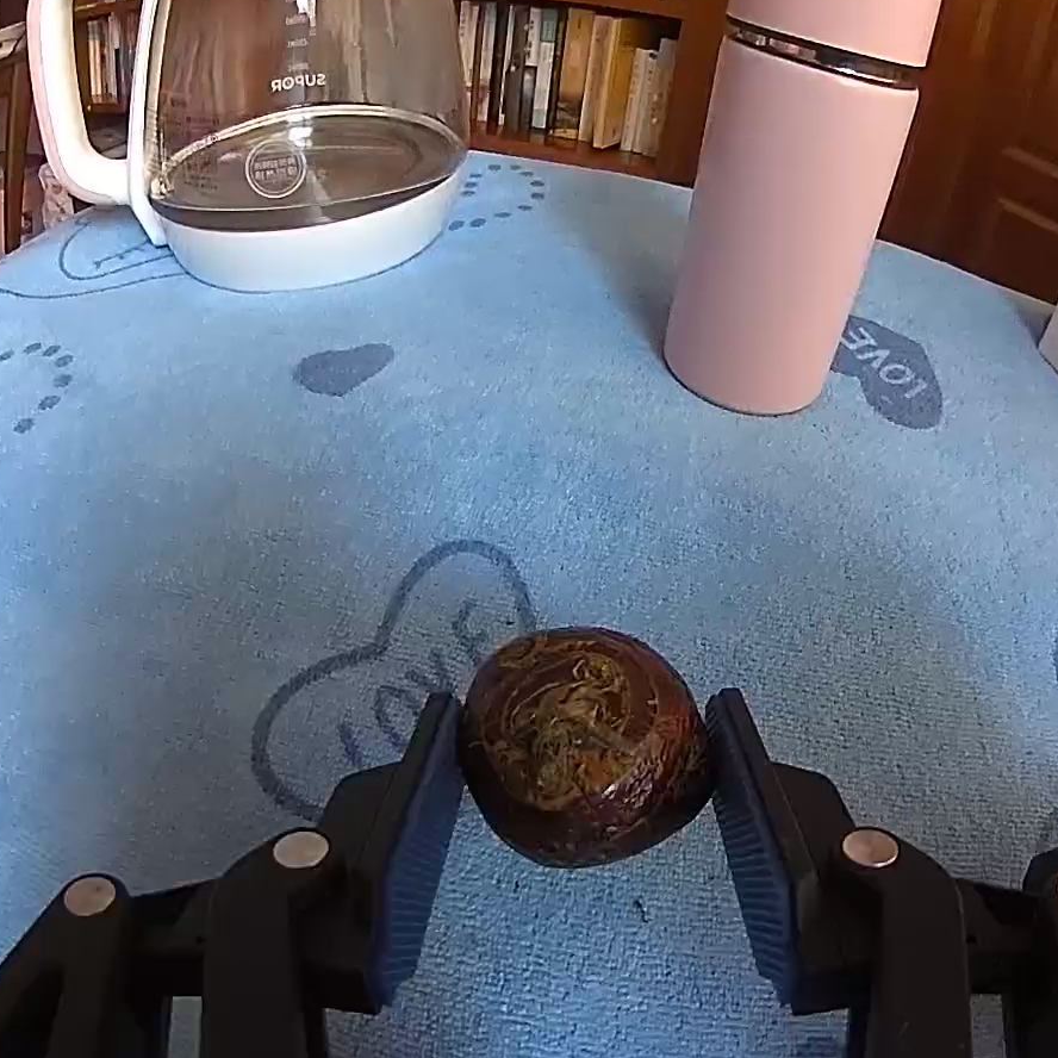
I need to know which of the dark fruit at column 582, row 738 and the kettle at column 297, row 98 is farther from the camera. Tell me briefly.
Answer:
Farther: the kettle
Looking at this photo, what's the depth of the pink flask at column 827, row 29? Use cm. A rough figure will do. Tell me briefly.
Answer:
Close to 16 cm.
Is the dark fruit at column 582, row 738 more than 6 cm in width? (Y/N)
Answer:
N
